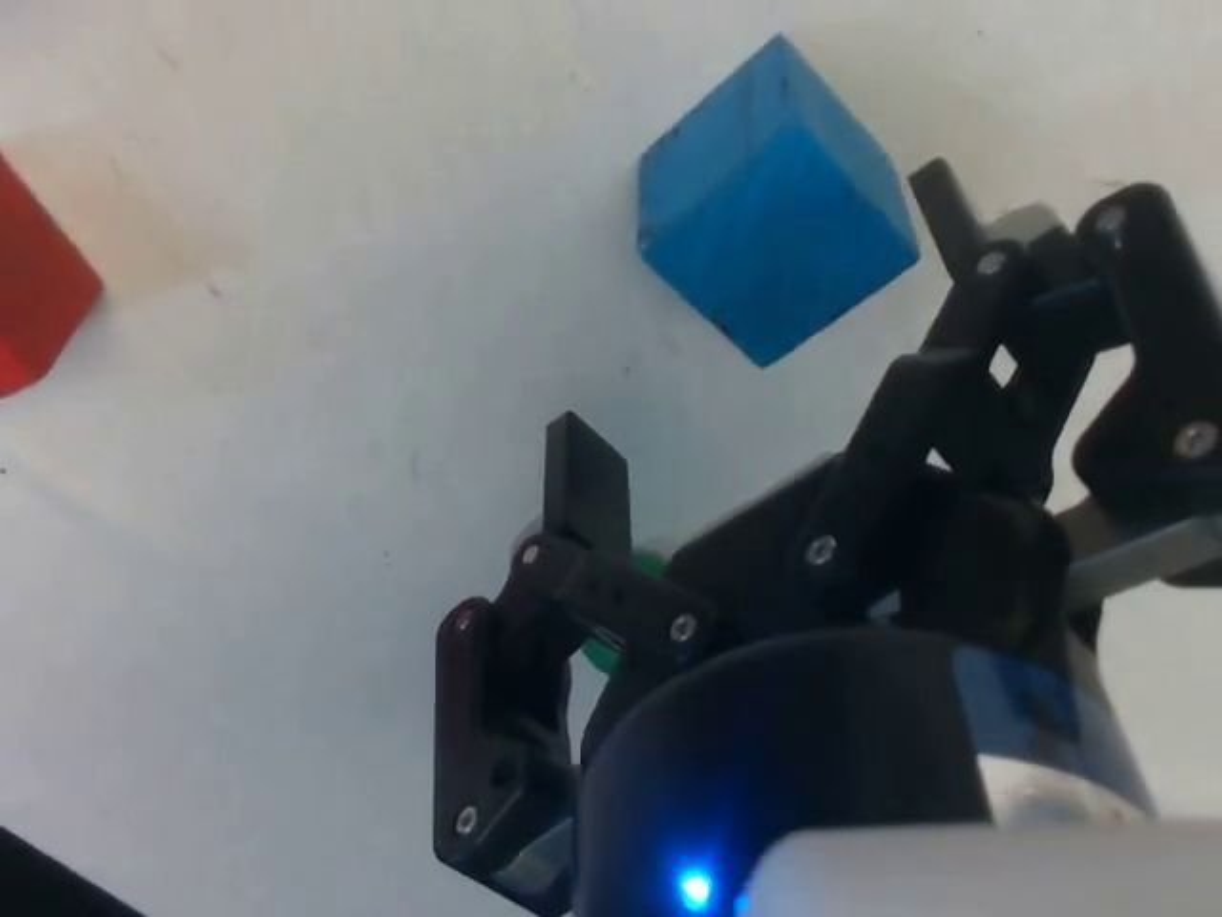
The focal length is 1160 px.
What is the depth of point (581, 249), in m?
0.333
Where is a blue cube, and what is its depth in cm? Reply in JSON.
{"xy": [774, 197], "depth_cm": 26.4}
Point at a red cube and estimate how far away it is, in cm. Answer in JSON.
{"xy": [29, 285], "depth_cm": 31.2}
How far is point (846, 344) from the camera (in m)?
0.355
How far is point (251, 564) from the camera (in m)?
0.423
